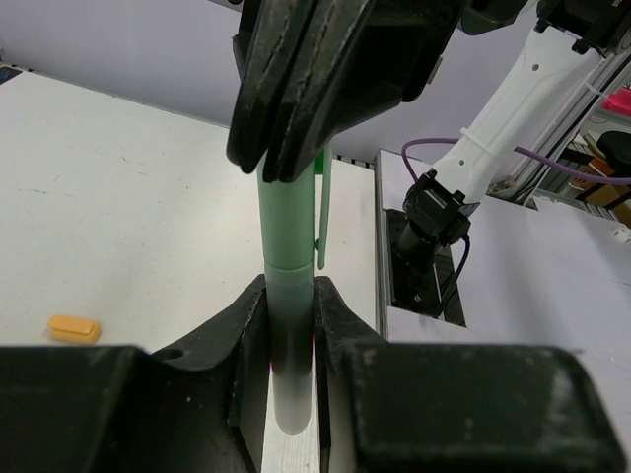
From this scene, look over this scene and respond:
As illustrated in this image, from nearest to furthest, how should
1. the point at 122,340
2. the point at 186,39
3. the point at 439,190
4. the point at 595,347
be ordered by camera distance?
the point at 122,340, the point at 439,190, the point at 595,347, the point at 186,39

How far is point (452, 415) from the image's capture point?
31 millimetres

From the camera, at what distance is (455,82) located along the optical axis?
0.694 metres

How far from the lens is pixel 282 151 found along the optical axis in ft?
0.298

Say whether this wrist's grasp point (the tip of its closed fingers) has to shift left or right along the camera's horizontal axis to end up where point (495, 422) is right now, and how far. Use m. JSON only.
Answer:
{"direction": "right", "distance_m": 0.020}

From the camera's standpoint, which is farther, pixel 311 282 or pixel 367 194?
pixel 367 194

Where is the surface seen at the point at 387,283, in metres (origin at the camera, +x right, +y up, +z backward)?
(0.112, -0.061, -0.545)

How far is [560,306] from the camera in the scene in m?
0.622

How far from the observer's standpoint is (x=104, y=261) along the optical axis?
45.9 cm

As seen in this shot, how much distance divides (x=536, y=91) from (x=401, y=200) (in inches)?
12.50

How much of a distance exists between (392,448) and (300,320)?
88 millimetres

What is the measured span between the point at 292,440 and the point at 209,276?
0.704ft

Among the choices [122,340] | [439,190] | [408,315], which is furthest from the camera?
[408,315]

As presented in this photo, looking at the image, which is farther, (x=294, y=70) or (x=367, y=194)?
(x=367, y=194)

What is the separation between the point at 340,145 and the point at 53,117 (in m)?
0.510

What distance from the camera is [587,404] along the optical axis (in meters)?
0.033

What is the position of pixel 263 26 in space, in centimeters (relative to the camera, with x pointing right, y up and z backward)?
(-0.9, 4.4, -8.0)

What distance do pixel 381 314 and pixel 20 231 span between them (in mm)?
458

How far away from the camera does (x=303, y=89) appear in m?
0.084

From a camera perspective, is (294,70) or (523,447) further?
(294,70)

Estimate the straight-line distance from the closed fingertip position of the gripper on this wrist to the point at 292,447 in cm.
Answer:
28.7

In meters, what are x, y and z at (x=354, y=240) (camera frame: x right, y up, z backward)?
(0.072, -0.001, -0.599)

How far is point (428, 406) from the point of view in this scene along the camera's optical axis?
3.1cm

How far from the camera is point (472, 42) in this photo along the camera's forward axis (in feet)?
2.119

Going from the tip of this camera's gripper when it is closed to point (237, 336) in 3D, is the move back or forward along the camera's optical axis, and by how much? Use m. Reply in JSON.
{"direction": "back", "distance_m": 0.062}

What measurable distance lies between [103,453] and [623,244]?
1.037 metres

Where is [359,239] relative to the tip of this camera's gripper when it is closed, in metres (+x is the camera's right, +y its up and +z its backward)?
(0.085, 0.017, -0.455)
